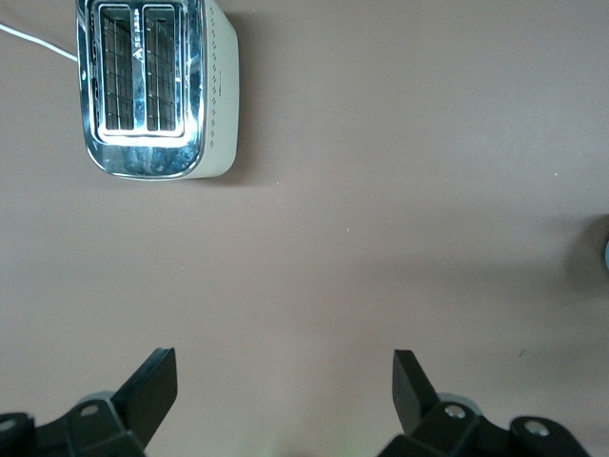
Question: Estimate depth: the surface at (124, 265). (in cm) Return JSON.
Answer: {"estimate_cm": 65.4}

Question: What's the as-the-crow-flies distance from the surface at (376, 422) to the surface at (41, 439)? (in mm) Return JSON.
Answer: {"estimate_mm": 672}

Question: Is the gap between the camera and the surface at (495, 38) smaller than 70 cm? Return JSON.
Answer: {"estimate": true}

